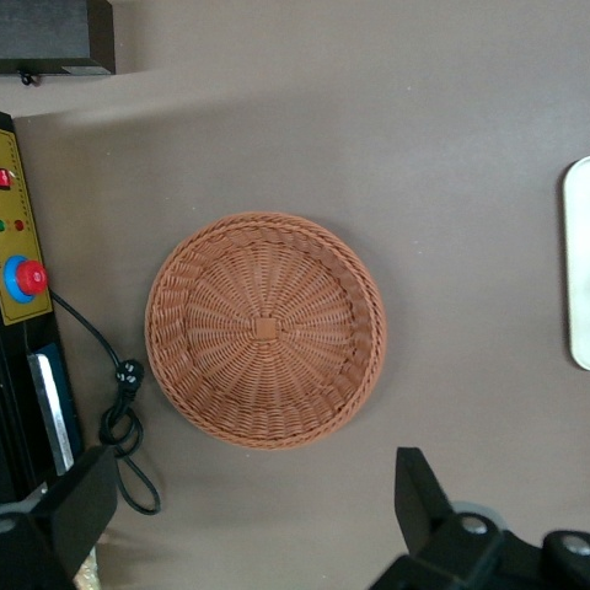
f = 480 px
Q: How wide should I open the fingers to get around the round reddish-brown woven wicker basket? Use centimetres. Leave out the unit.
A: 28.9
